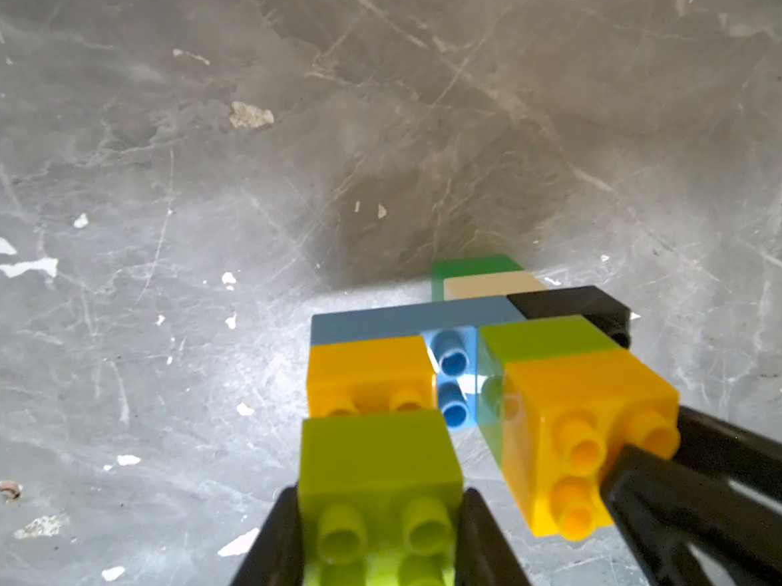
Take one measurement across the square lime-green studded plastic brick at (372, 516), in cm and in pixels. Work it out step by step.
True span ≈ 2.9 cm
Opposite edges: (302, 521), (456, 511)
Apparent span = √((456 − 302)² + (521 − 511)²) = 154 px
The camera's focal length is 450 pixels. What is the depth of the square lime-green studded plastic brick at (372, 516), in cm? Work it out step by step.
Depth = focal length × true span / apparent span = 450 × 2.9 / 154 = 8.5 cm
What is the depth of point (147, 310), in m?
0.175
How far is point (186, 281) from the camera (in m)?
0.173
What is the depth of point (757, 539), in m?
0.074
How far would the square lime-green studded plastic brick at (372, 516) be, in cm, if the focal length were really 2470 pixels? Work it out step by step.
Depth = focal length × true span / apparent span = 2470 × 2.9 / 154 = 46.5 cm
